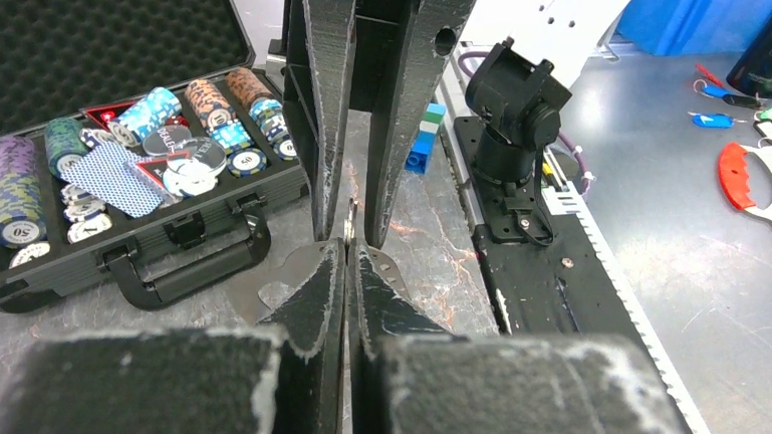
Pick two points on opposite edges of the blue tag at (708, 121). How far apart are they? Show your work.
True size ≈ 5.3 cm
Edge pixels: (693, 121), (734, 121)
Apparent size = 734 − 693 = 41 px
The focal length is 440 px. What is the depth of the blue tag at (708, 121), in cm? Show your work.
Distance = focal length × true size / apparent size = 440 × 5.3 / 41 = 56.9 cm
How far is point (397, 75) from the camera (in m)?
0.153
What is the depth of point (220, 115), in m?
0.480
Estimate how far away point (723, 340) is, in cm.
37.2
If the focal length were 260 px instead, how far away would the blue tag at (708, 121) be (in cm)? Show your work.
Distance = focal length × true size / apparent size = 260 × 5.3 / 41 = 33.6 cm
